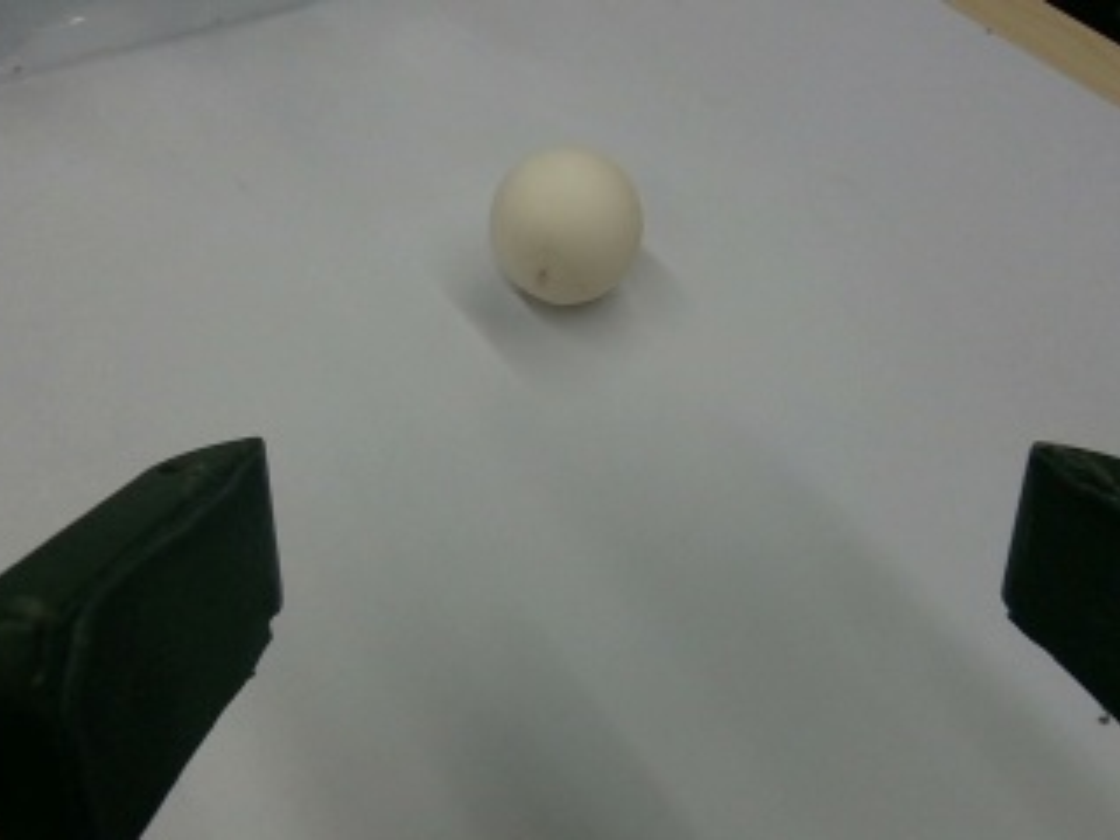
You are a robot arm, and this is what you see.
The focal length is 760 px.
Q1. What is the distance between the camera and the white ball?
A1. I'd say 182 mm.

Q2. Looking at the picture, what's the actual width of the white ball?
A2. Something like 38 mm.

